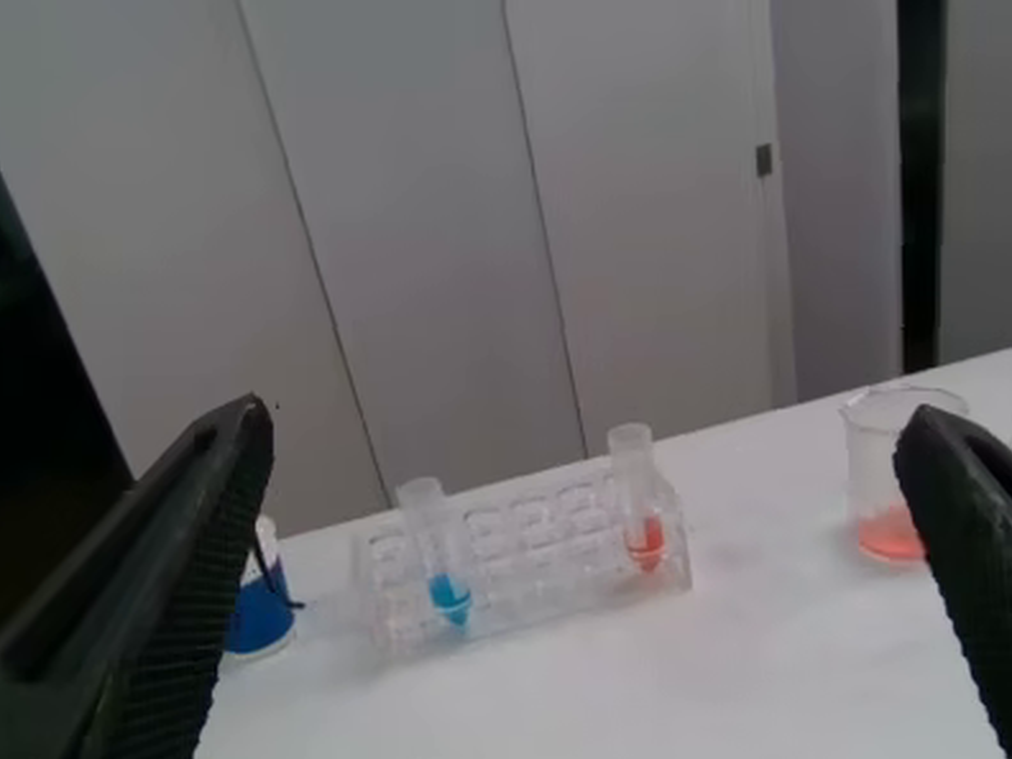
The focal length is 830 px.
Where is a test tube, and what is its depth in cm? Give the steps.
Location: (438, 535)
Edge pixels: (420, 478), (467, 619)
Apparent size = sqrt((467 - 420)**2 + (619 - 478)**2) = 149 px
Physical size ~ 10.6 cm
Depth = focal length * physical size / apparent size = 830 * 10.6 / 149 = 59.0 cm
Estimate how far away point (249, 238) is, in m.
1.34
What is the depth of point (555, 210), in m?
1.42
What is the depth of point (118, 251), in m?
1.27
